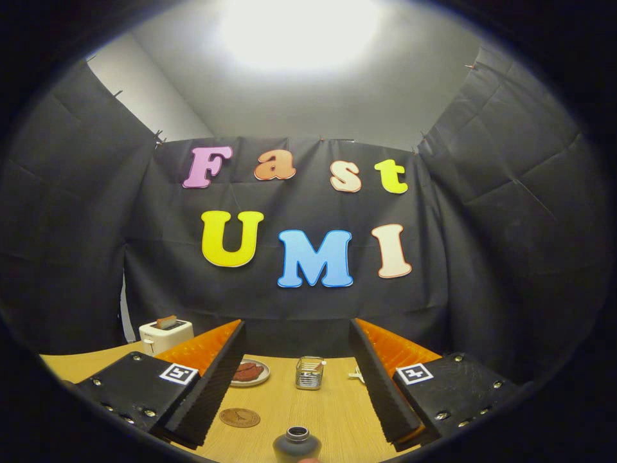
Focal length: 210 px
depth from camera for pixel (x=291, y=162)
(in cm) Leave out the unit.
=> 110.5
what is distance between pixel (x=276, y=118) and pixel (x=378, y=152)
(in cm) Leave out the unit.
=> 199.5
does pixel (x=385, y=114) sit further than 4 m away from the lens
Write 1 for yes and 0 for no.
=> 0
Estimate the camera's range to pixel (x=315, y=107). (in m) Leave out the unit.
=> 2.241
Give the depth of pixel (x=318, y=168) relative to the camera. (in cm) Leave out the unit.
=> 107.8
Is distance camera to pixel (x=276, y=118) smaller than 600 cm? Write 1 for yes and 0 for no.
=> 1
